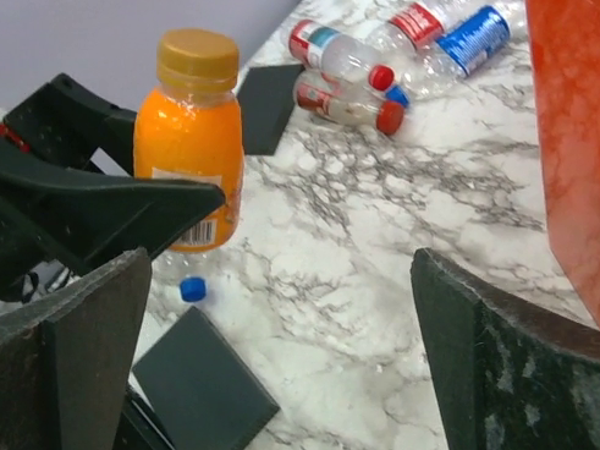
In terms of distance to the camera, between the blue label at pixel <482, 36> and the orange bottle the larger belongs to the blue label.
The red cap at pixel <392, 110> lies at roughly fifty-nine centimetres from the camera.
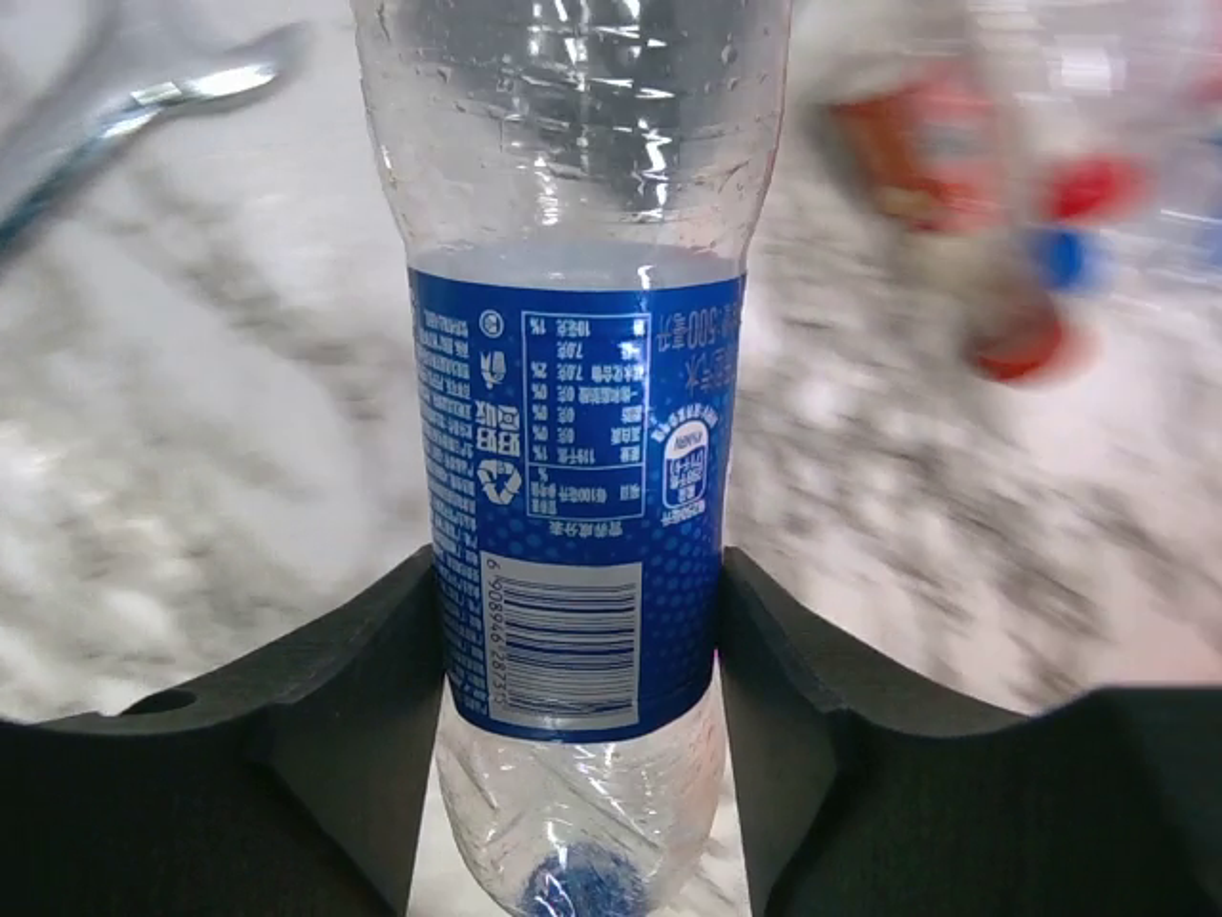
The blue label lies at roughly ten centimetres from the camera.
